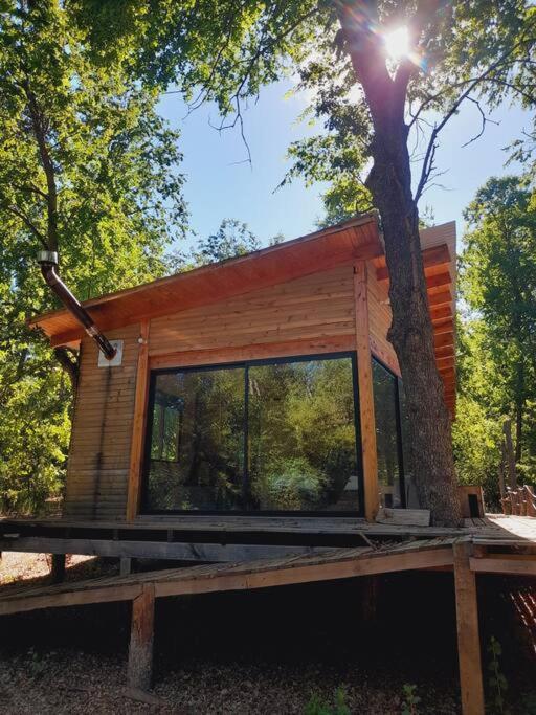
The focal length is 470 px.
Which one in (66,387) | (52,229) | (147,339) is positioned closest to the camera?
(147,339)

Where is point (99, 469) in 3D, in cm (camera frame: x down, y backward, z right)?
(162, -679, -243)

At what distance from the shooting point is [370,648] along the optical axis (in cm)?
483

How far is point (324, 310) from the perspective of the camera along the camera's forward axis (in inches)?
235

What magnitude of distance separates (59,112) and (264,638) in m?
10.7

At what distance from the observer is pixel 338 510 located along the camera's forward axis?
5430mm

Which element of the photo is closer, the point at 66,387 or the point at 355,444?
the point at 355,444

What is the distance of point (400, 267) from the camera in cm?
532

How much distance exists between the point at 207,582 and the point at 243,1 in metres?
8.39

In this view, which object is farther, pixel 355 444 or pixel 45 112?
pixel 45 112

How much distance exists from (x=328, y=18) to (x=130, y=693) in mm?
8943

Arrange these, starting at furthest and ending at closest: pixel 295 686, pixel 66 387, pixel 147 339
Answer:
pixel 66 387 → pixel 147 339 → pixel 295 686

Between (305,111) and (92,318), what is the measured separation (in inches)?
272

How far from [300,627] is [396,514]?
1730 millimetres

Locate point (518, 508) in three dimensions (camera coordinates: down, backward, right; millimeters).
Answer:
(3535, -11016, 5879)

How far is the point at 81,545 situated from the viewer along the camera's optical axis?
5.78 meters

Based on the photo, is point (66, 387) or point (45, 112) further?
point (66, 387)

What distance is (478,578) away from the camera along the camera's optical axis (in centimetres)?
623

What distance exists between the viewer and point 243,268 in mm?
6219

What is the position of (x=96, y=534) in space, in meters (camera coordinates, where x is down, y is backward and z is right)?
(2.37, -6.30, -2.30)

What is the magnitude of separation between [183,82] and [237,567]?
24.8 ft

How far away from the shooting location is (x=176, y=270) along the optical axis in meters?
23.7

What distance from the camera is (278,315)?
6.24m
